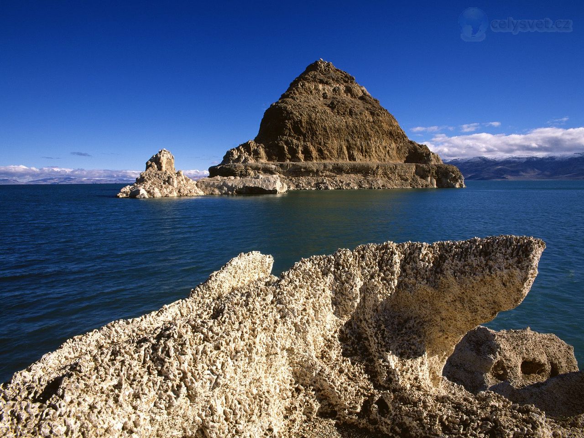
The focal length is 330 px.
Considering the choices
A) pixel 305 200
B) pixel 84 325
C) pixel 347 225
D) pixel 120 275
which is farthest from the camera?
pixel 305 200

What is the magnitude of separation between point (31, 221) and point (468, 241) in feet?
112

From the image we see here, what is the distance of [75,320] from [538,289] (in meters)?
13.6

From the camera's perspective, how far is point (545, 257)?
14.7 m

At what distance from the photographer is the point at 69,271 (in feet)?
41.9

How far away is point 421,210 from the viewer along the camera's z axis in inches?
1375

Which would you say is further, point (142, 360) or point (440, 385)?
point (440, 385)

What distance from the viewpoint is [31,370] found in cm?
279

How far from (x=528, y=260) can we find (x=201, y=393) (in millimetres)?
3236

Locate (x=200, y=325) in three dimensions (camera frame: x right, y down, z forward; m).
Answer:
(-0.80, 0.94, 2.95)

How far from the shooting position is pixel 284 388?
10.9 ft

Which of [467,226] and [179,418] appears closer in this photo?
[179,418]

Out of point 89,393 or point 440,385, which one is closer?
point 89,393

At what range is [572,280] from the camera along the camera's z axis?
11539 millimetres

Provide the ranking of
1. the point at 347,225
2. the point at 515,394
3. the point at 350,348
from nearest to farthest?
the point at 350,348
the point at 515,394
the point at 347,225

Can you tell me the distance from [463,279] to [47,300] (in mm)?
10955

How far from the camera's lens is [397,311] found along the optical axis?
394 centimetres

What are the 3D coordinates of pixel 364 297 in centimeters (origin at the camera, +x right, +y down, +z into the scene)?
(83, 90, 386)

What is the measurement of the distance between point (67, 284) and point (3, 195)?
88.2m

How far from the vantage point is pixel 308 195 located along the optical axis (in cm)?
5700

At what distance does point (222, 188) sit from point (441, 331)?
194 feet

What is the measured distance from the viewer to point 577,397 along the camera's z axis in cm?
463

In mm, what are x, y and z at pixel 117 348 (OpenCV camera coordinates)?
(-1411, 1052, 2711)
